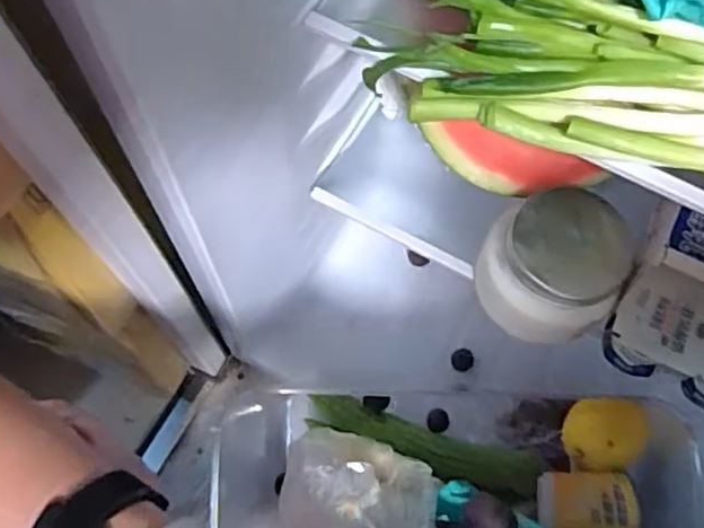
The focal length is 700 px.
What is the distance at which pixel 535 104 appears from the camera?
0.354m

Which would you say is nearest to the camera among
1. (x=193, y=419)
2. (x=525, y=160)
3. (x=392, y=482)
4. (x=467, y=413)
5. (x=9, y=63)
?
(x=9, y=63)

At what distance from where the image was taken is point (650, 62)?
34.0cm

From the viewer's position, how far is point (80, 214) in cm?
39.3

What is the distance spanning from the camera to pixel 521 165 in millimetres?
495

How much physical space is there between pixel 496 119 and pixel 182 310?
1.111ft

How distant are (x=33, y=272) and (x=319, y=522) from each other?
24.5 centimetres

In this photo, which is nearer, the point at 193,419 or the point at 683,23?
the point at 683,23

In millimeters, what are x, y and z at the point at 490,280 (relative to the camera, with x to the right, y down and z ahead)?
(98, 12, 495)

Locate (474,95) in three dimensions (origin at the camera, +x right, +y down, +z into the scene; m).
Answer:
(0.063, -0.087, 0.359)

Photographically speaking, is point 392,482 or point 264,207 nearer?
point 392,482

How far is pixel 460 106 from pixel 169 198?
172 mm

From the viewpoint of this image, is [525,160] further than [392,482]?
Yes

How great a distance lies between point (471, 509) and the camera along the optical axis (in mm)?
405

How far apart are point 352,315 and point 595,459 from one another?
28.8 cm

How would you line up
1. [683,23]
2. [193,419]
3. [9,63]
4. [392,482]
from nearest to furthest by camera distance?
[9,63] → [683,23] → [392,482] → [193,419]

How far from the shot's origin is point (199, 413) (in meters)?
0.772

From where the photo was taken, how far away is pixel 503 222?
48.9cm

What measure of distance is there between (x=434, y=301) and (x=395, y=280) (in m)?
0.049

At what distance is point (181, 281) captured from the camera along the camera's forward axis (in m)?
0.536

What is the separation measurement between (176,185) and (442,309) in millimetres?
411

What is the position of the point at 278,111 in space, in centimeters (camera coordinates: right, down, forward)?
(-4.5, -9.4, 43.0)

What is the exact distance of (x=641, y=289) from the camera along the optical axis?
1.546 ft
